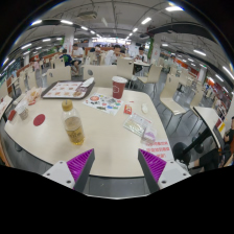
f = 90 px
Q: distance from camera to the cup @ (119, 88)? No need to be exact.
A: Roughly 52 centimeters from the viewpoint.
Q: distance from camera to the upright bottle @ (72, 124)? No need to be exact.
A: Roughly 24 centimeters from the viewpoint.
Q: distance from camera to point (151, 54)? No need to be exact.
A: Roughly 501 centimeters from the viewpoint.
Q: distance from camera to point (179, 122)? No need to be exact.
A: Roughly 135 centimeters from the viewpoint.
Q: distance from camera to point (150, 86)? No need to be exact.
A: Roughly 286 centimeters from the viewpoint.
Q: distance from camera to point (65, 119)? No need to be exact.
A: Roughly 22 centimeters from the viewpoint.
